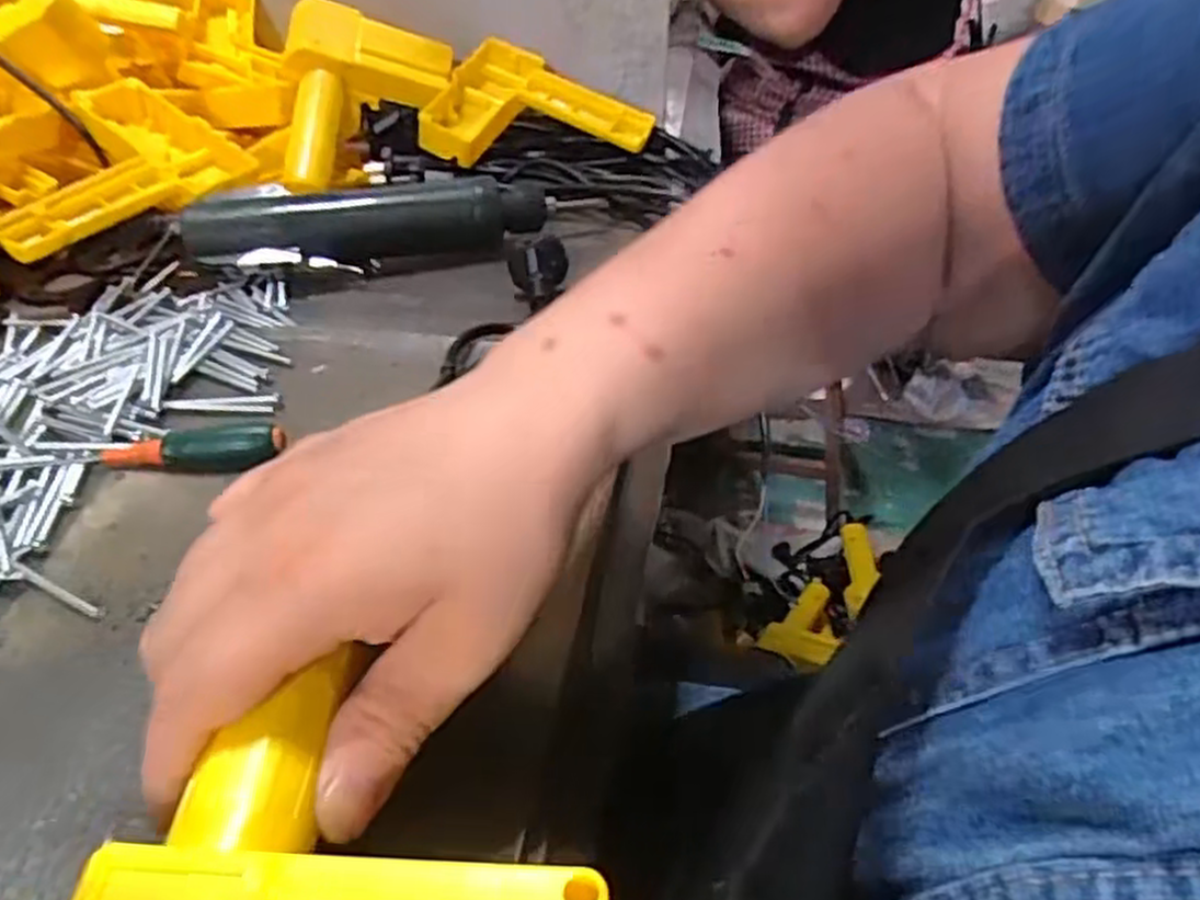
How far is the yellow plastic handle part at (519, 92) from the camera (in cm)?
60.9
